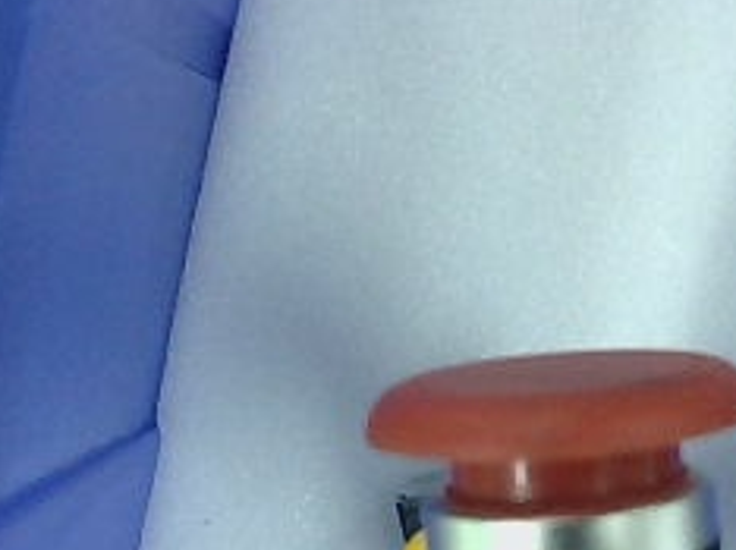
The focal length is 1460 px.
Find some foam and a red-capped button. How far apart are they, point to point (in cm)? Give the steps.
Foam: at (561, 92), depth ≈ 28.1 cm
Red-capped button: at (561, 432), depth ≈ 14.6 cm
Difference in the image plane ≈ 5.8 cm
Depth difference = 28.1 - 14.6 = 13.5 cm
Total distance = √(difference in the image plane² + depth difference²) = √(5.8² + 13.5²) = 14.7 cm
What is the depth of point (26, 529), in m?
0.217
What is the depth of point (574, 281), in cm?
28.3
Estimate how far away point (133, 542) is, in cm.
27.9
